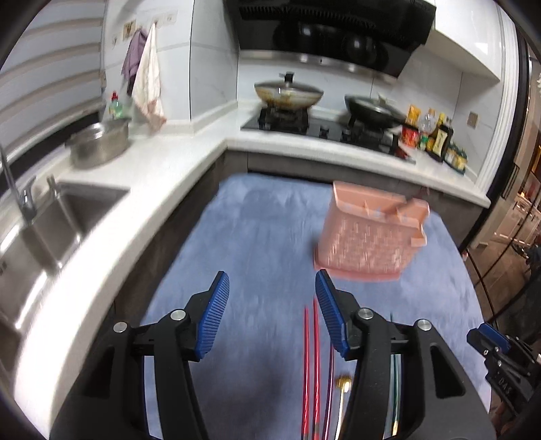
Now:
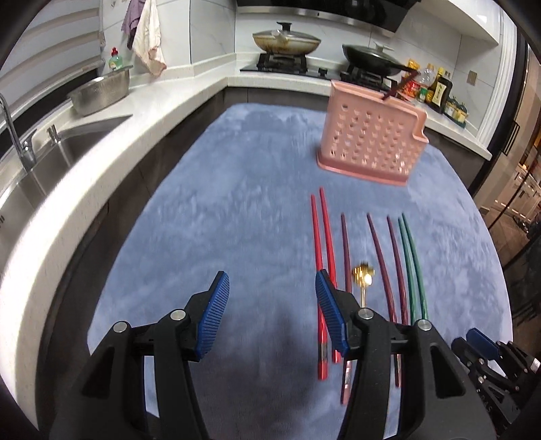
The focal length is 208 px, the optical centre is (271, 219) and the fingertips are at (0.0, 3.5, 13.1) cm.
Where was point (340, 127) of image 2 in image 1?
[340, 237]
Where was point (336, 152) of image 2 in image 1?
[333, 257]
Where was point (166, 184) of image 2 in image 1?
[167, 283]
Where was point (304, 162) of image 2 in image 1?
[301, 265]
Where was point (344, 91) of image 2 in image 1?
[345, 208]
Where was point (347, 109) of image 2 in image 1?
[347, 221]
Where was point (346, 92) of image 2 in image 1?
[347, 211]
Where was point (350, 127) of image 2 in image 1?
[349, 239]
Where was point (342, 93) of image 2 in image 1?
[343, 212]
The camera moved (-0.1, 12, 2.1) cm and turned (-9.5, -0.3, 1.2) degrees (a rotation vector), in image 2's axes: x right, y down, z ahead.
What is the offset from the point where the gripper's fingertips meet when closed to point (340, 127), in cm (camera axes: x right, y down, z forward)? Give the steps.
In image 1: (340, 237)
Lens distortion: too large to triangulate
Depth by eye ≈ 28.3 cm
Right of the camera ≈ 10.7 cm
Down from the camera ≈ -14.1 cm
Offset = (right, down, depth) - fingertips = (10.7, -14.1, 28.3) - (0.0, 3.5, 13.1) = (10.7, -17.6, 15.2) cm
Between the fingers? no
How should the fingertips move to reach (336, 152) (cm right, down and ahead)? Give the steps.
In image 1: (333, 257)
Lens distortion: too large to triangulate
Depth by eye ≈ 31.9 cm
Right of the camera ≈ 10.8 cm
Down from the camera ≈ -11.0 cm
Offset = (right, down, depth) - fingertips = (10.8, -11.0, 31.9) - (0.0, 3.5, 13.1) = (10.8, -14.5, 18.8) cm
Between the fingers? no
